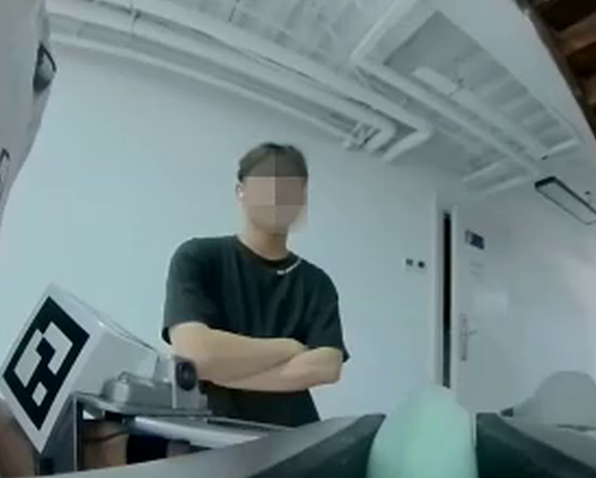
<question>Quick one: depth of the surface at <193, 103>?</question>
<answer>~1894 millimetres</answer>
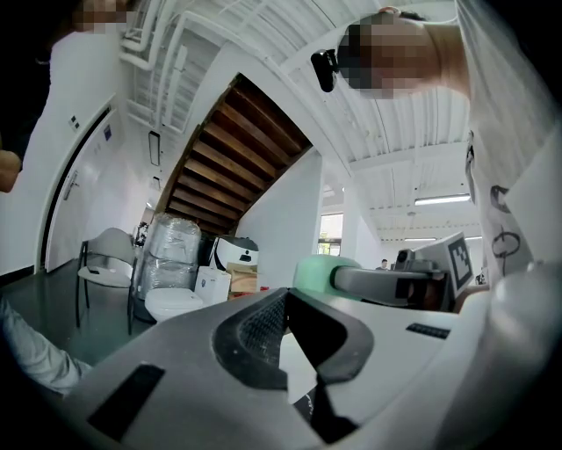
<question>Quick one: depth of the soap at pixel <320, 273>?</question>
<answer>~120 millimetres</answer>
